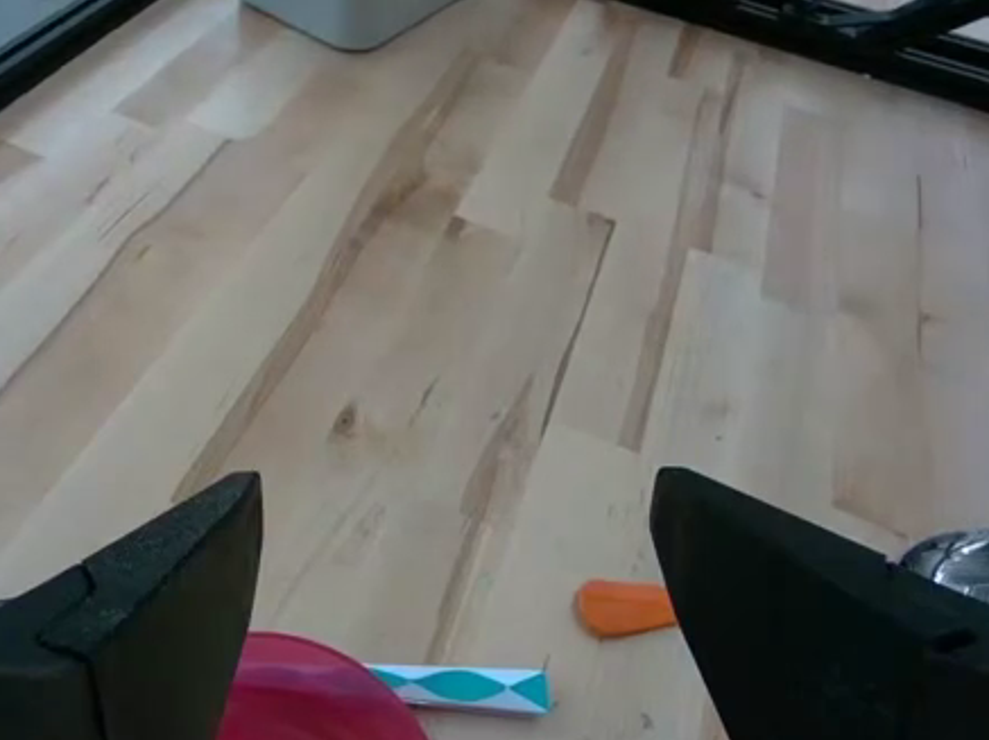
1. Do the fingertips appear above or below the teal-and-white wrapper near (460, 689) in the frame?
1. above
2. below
1
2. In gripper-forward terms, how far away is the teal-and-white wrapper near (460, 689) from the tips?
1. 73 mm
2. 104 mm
2
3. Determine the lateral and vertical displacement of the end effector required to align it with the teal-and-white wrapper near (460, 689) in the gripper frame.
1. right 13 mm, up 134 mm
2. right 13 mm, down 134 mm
2
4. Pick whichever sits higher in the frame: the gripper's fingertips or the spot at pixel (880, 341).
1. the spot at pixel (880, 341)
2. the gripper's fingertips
1
